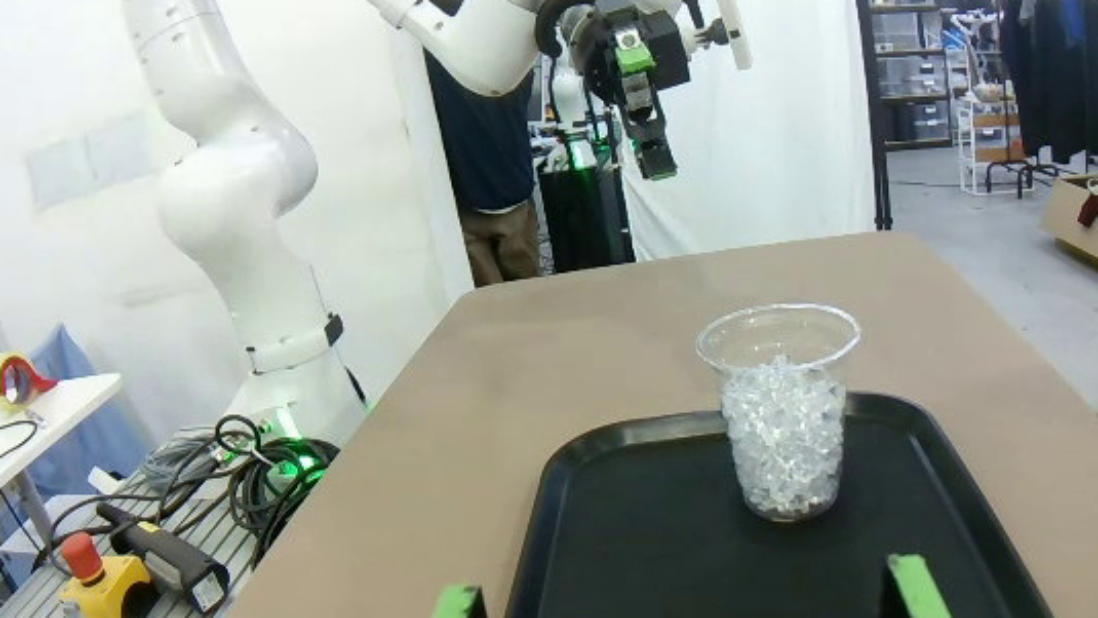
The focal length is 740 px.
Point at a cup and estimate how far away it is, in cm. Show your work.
Location: (805, 335)
Edges: (778, 304), (778, 520)
Size in the image = 520 - 304 = 216 px
Real size ≈ 12.7 cm
Distance from the camera = focal length × real size / size in the image = 740 × 12.7 / 216 = 43.5 cm
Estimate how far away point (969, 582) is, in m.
0.341
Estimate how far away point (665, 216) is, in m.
2.607
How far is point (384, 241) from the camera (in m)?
1.795
